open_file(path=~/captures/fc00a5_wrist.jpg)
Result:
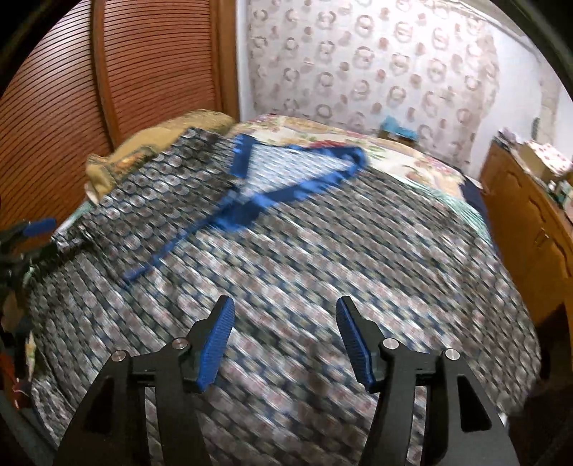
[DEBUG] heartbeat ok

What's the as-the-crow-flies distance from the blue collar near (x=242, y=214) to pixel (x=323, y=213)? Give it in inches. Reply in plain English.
Just about 3.2 inches.
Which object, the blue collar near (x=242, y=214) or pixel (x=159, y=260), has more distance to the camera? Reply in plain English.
Probably the blue collar near (x=242, y=214).
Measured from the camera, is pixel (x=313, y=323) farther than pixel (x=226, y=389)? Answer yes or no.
Yes
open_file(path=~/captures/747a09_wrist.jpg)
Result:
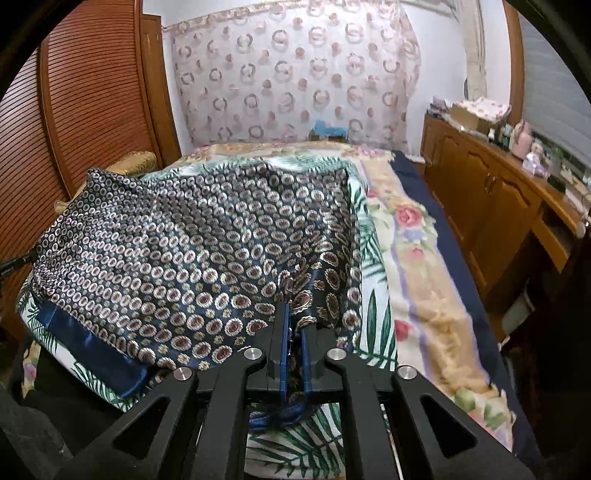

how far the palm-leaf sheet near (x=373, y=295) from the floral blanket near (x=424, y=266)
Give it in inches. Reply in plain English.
That's roughly 19.4 inches.
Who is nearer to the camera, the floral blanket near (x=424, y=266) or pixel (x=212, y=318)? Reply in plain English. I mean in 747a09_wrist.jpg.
Pixel (x=212, y=318), it seems.
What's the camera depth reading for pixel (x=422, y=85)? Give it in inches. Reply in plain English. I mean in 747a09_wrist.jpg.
Estimated at 55.3 inches.
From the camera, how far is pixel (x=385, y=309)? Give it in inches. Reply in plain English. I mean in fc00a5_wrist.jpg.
Approximately 6.0 inches.
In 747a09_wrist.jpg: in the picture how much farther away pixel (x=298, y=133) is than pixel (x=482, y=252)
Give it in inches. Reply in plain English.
Around 38.1 inches deeper.
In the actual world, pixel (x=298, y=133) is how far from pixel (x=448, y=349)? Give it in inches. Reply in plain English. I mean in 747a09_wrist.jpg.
Approximately 81.3 inches.
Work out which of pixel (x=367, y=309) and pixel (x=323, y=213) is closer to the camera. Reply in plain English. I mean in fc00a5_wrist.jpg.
Pretty sure it's pixel (x=367, y=309).
